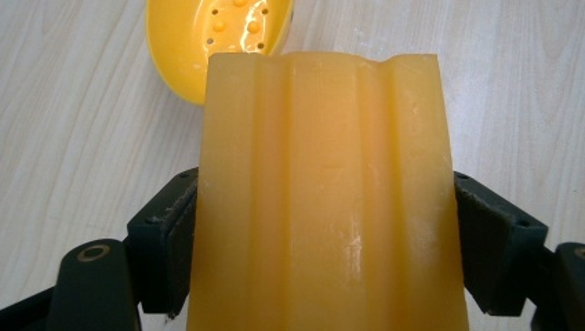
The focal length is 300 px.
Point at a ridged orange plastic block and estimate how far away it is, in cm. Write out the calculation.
Location: (326, 250)
Edge pixels: (199, 192), (453, 192)
Span in the image = 453 - 199 = 254 px
Real span ≈ 6.6 cm
Distance from the camera = focal length * real span / span in the image = 300 * 6.6 / 254 = 7.8 cm
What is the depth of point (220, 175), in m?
0.078
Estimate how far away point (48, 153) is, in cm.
20.2
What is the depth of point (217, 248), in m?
0.075
